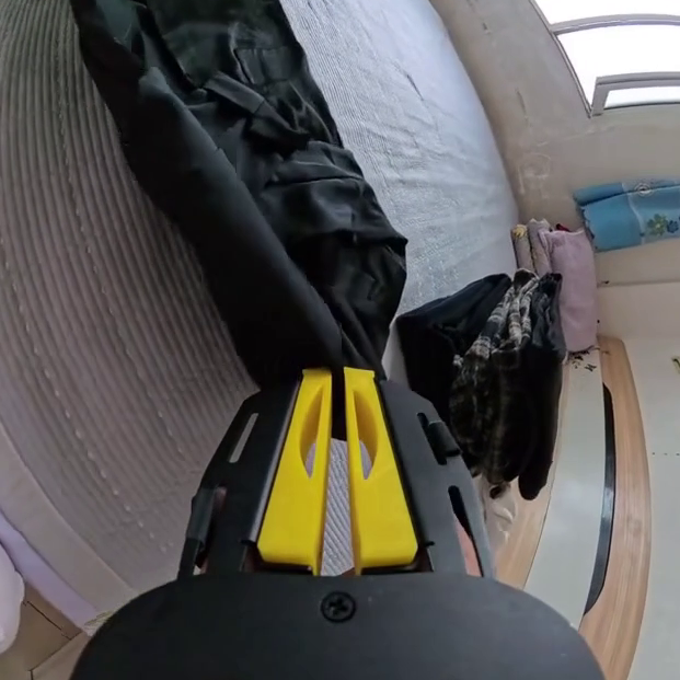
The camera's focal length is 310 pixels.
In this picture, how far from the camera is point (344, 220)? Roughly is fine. approximately 42 cm
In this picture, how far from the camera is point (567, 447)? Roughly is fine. approximately 96 cm
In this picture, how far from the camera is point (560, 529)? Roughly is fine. approximately 67 cm
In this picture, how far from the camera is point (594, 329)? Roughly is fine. approximately 150 cm
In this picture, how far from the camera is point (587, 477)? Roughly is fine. approximately 80 cm
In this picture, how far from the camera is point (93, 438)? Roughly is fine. approximately 22 cm
